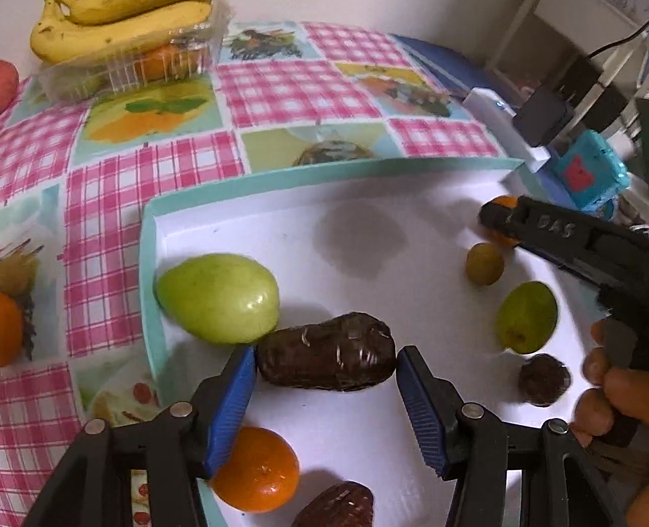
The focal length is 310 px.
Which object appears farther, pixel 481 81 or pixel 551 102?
pixel 481 81

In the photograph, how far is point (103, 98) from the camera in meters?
0.190

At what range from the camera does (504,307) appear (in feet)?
0.535

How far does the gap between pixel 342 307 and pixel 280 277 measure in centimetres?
3.6

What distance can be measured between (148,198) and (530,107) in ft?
1.160

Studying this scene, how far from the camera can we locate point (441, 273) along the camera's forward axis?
181 mm

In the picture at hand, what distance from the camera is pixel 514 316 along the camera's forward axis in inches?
5.99

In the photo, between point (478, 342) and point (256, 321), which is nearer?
point (256, 321)

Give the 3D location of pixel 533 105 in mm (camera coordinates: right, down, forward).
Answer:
(218, -166, 234)

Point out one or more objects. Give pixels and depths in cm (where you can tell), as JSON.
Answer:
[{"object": "large green fruit", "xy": [218, 297], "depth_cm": 11.1}, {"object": "clear plastic box", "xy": [133, 68]}, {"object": "dark brown wrinkled fruit", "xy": [325, 358], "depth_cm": 10.6}, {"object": "small green fruit", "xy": [526, 316], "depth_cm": 14.6}, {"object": "white tray", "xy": [368, 213], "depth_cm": 18.9}]

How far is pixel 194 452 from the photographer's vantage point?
0.060 metres

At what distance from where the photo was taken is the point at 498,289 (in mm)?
187

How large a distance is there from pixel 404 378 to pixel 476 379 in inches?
3.19

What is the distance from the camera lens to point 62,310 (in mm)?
121

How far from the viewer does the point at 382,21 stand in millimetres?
360

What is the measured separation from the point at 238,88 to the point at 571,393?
1.201 feet

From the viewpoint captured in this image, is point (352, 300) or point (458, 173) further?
point (458, 173)

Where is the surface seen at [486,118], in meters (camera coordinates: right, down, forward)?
(0.185, -0.166, 0.286)
